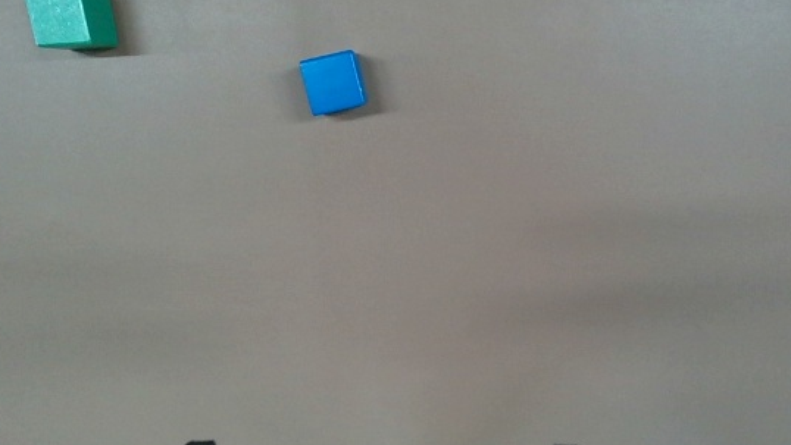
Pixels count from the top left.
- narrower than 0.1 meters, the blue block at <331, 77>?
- yes
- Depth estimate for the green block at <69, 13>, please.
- 0.486 meters
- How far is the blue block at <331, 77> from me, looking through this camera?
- 0.513 meters
